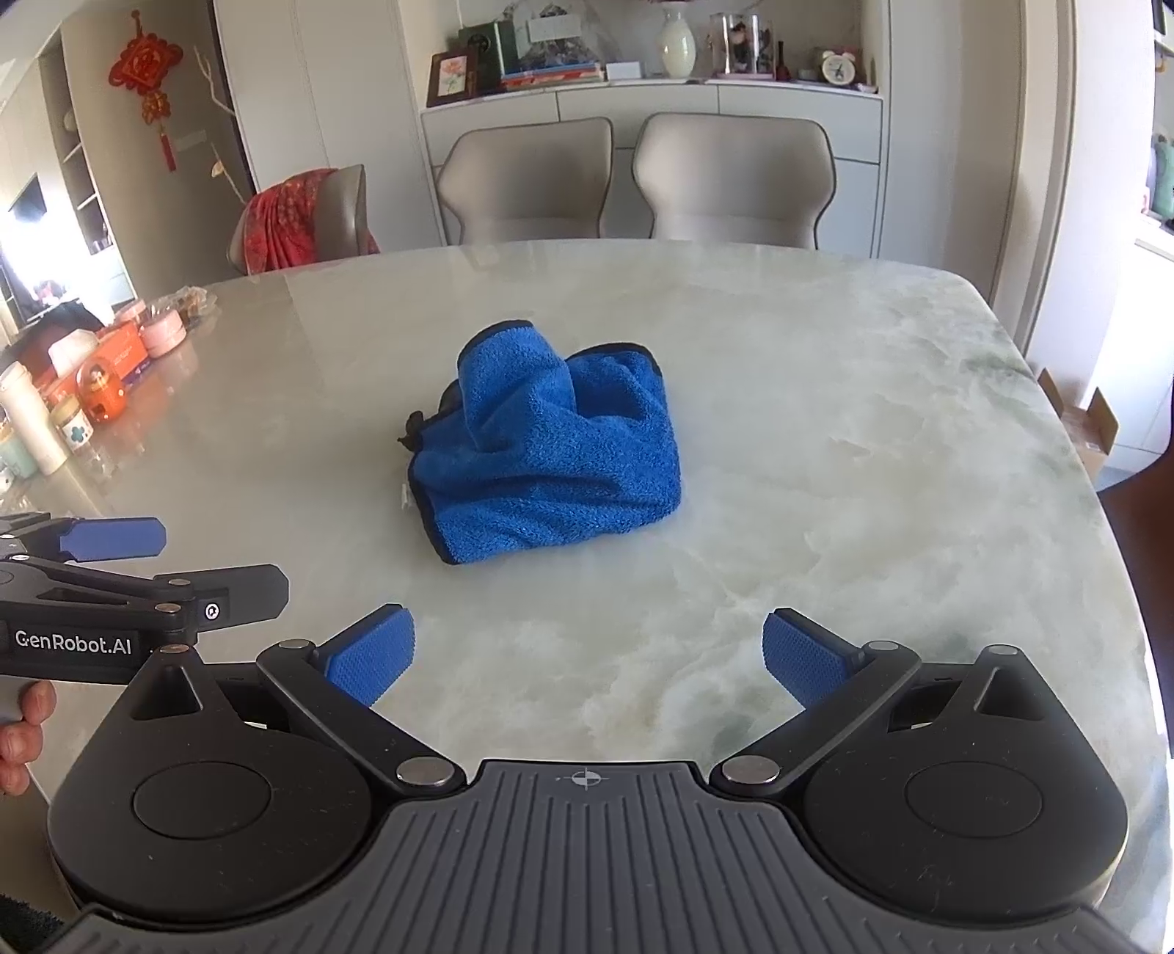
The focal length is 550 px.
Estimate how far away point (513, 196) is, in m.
1.230
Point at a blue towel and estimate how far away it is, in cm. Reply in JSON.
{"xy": [540, 448], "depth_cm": 32.2}
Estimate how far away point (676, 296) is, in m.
0.582
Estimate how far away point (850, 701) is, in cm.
7.0
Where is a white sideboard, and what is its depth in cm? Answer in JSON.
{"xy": [850, 117], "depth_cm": 102.8}
